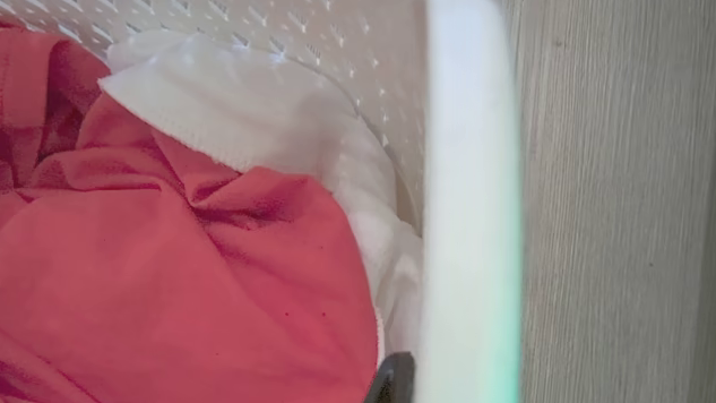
(1) Report the depth value at the surface at (538, 35).
A. 211 mm B. 116 mm C. 63 mm D. 387 mm
Solution: D.
(2) What is the distance between the camera and the surface at (258, 240)?
A. 98 mm B. 189 mm C. 51 mm
Solution: B.
(3) So how far away from us is the surface at (93, 31) in this picture?
A. 104 mm B. 217 mm
Solution: B.
(4) How far do you reckon the surface at (193, 89) is from the surface at (93, 31)?
A. 49 mm B. 76 mm C. 178 mm D. 116 mm
Solution: A.
